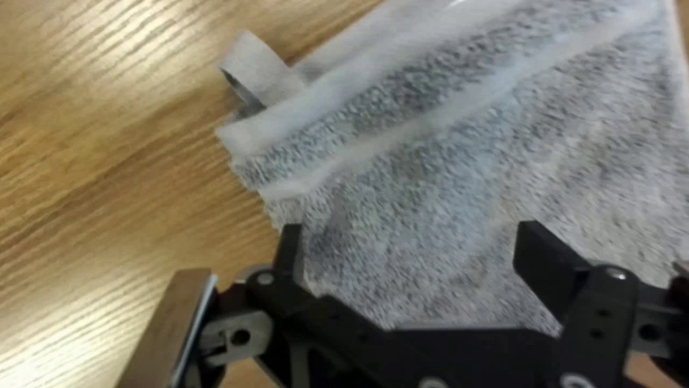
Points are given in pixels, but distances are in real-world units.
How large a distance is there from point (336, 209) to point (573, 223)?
0.362 feet

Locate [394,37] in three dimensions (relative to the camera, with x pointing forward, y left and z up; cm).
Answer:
(15.7, -2.0, 6.3)

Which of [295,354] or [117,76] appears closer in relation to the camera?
[295,354]

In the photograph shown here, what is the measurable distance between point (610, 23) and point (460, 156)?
0.258 feet

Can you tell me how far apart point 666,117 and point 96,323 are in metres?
0.289

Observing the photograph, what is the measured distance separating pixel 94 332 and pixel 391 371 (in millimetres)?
197

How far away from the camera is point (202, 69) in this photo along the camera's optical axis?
166mm

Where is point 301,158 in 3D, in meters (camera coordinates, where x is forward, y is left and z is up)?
(0.170, 0.019, 0.016)

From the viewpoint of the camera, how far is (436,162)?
175mm

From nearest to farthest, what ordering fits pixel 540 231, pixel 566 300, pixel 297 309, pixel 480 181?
pixel 297 309 < pixel 566 300 < pixel 540 231 < pixel 480 181

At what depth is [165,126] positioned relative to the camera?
0.174 meters

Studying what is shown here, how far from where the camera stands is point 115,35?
0.528ft

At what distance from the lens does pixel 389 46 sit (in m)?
0.156

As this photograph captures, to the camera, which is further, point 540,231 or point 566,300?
point 540,231

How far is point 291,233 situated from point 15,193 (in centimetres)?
13.6

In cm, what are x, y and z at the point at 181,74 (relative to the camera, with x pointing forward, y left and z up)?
(16.7, 6.9, 5.1)

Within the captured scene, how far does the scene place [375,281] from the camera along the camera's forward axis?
0.611 feet

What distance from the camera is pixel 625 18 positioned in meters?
0.161

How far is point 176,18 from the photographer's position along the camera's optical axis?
6.28 inches

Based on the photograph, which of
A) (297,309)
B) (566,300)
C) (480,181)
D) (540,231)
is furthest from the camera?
(480,181)

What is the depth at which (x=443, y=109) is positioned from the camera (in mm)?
167

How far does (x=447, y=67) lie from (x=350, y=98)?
0.132ft

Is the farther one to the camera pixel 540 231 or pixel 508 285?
pixel 508 285
